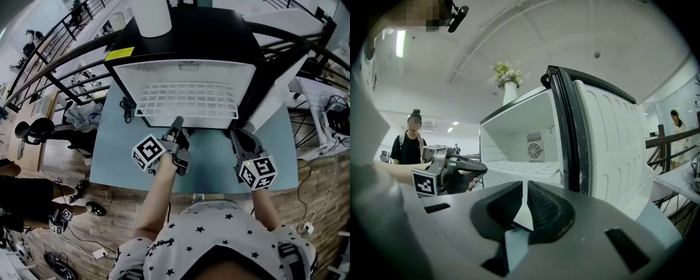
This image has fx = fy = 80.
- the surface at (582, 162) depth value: 10.4 centimeters.
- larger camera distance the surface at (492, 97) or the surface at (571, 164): The surface at (492, 97).
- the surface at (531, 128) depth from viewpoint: 43.6 centimeters.
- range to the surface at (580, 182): 10.1 centimeters.
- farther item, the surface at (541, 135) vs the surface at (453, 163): The surface at (541, 135).
